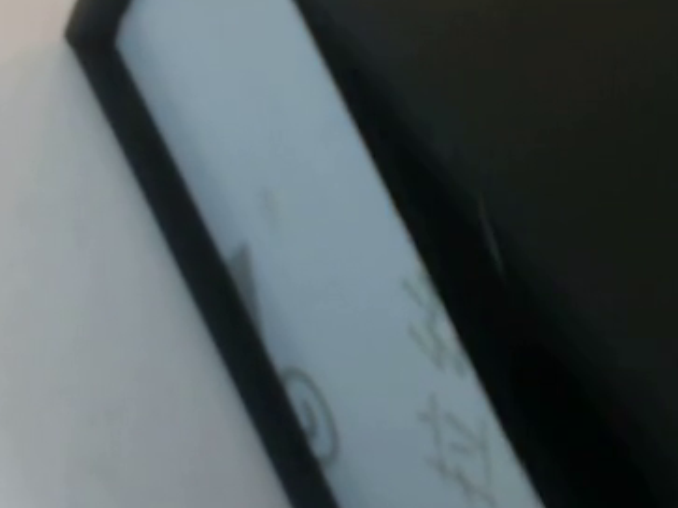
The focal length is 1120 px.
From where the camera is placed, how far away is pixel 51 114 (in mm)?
118

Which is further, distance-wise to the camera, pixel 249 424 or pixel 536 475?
pixel 249 424

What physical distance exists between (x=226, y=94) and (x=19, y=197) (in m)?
0.030

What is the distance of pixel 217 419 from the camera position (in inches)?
4.55

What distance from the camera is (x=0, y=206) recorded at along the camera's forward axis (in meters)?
0.114

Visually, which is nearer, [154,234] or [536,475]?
[536,475]

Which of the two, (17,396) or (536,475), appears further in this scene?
(17,396)

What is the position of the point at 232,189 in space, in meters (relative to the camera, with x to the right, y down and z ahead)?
(-0.010, -0.006, 0.105)

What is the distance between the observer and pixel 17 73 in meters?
0.118

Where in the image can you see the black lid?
(622, 92)

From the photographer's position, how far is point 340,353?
0.321 feet

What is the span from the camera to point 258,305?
0.364 feet

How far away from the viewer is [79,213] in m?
0.116

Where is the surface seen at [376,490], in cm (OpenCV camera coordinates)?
(0.3, 2.2, 10.3)

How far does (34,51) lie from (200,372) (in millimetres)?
38

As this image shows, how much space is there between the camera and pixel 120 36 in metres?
0.115
